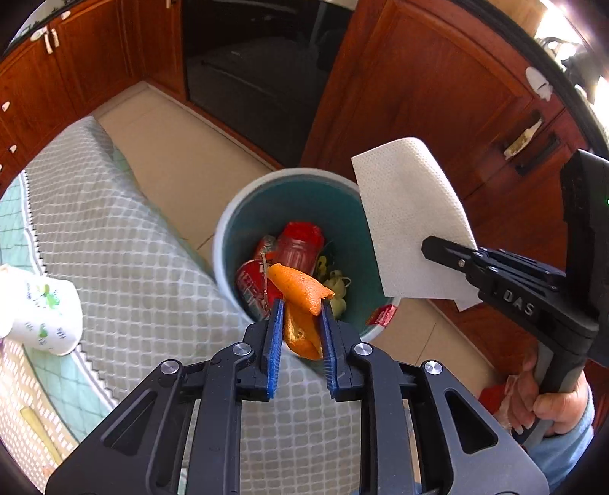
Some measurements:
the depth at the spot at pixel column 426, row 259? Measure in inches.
About 6.9 inches.

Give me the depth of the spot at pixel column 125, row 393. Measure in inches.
About 4.7 inches.

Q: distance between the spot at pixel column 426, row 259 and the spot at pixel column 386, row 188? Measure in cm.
About 6.8 centimeters.

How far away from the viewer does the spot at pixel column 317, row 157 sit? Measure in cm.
About 58.2 centimeters.

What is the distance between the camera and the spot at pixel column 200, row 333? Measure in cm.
About 15.5 centimeters.

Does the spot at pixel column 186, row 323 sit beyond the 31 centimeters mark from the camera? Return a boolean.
False

